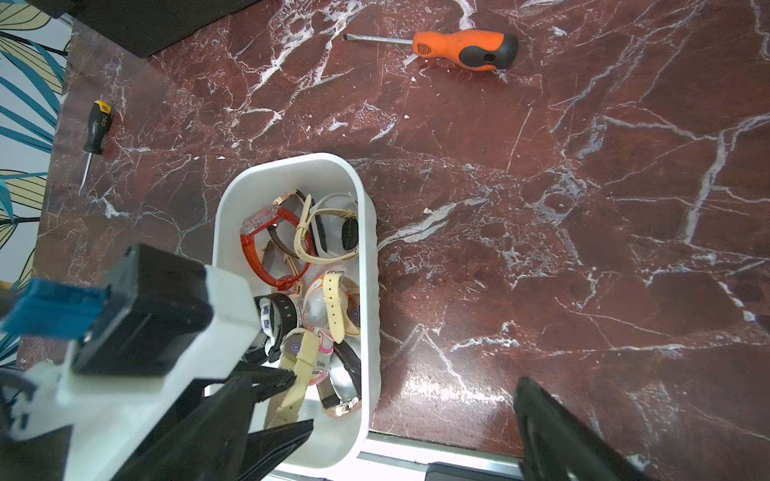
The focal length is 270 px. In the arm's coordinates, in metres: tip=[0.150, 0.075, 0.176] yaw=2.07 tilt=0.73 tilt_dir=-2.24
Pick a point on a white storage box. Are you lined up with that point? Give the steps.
White storage box: at (319, 174)
Going straight down, the gripper lands at: (439, 331)
Error right in the image ≈ -0.102 m
Error up in the image ≈ 0.137 m
Image right, in the arm's axes = (cos(yaw), sin(yaw)) = (cos(2.07), sin(2.07)) = (-0.479, 0.878)
Image up, in the arm's axes = (-sin(yaw), cos(yaw)) = (-0.878, -0.479)
Move = error right * image right + error up * image up = -0.102 * (-0.479, 0.878) + 0.137 * (-0.878, -0.479) = (-0.071, -0.155) m
New position = tip + move = (0.150, 0.075) + (-0.071, -0.155) = (0.079, -0.080) m
Distance to move = sqrt((-0.071)^2 + (-0.155)^2) = 0.170 m
Lined up (within 0.02 m)? 0.170 >= 0.02, so no
